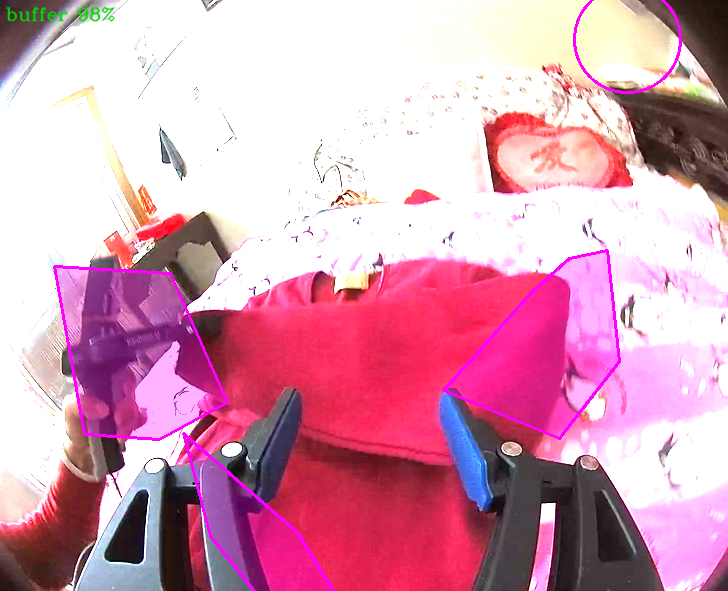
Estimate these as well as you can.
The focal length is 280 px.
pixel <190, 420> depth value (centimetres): 32.5
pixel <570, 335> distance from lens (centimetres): 18.5
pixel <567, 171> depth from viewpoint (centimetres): 48.7
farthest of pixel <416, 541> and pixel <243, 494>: pixel <416, 541>
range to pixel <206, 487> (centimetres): 5.5
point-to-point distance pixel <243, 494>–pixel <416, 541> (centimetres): 13.5
